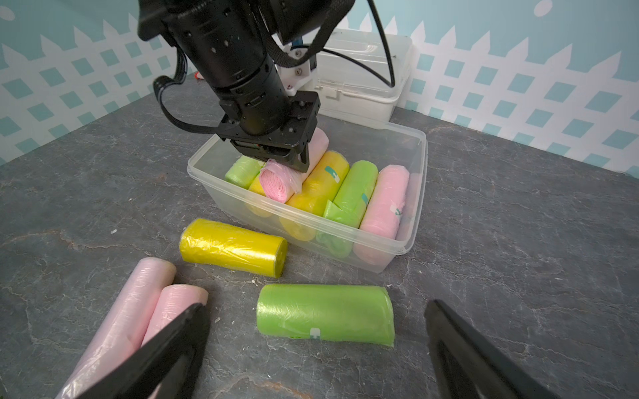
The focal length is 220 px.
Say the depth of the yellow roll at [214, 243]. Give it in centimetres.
The camera is 27.8 cm from the yellow roll at [214, 243].
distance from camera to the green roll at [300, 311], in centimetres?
Depth: 23.3 cm.
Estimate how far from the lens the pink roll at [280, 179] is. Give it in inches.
11.3 in or so.
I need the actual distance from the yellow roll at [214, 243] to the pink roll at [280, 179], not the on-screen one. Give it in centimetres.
11.1 cm
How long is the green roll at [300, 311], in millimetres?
It's 142 mm long.
